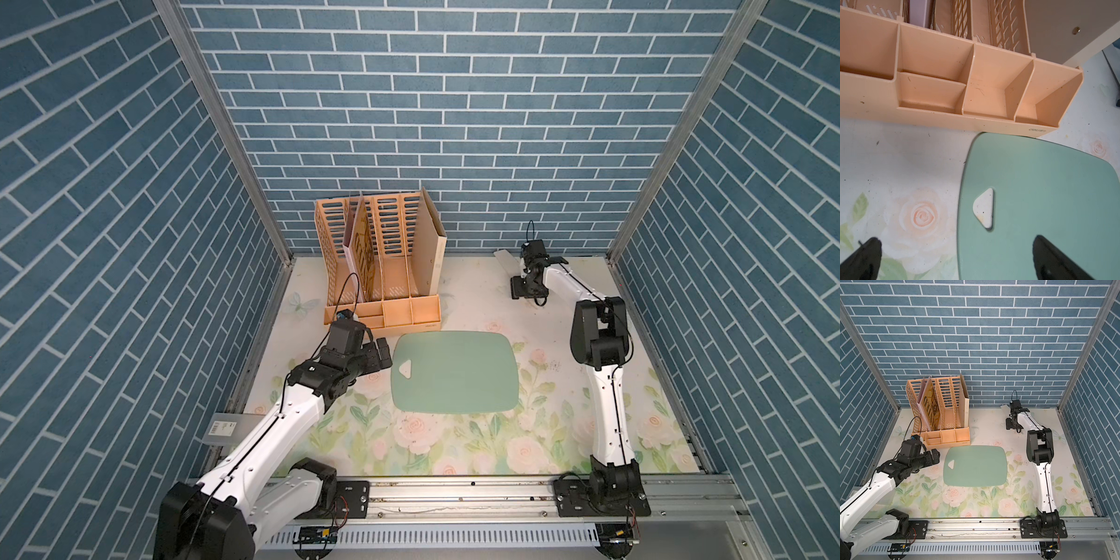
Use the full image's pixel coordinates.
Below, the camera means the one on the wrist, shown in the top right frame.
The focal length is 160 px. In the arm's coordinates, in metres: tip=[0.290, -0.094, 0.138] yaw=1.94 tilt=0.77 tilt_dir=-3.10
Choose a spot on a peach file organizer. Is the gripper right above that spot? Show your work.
Peach file organizer: pixel (930, 85)
Going straight down, the gripper lands at: (929, 208)
Error right in the image: about -0.013 m
Error up in the image: about 0.139 m
Image right, in the arm's axes = (cos(yaw), sin(yaw)) = (cos(1.94), sin(1.94)) = (-0.361, 0.933)
Image up, in the arm's axes = (-sin(yaw), cos(yaw)) = (-0.933, -0.361)
Move = error right * image right + error up * image up = -0.013 * (-0.361, 0.933) + 0.139 * (-0.933, -0.361) = (-0.125, -0.062) m
New position = tip + move = (0.290, -0.094) + (-0.125, -0.062) = (0.165, -0.156) m
Length of the move = sqrt((-0.125)^2 + (-0.062)^2) = 0.140 m
Lined up (within 0.02 m)? 0.140 >= 0.02, so no
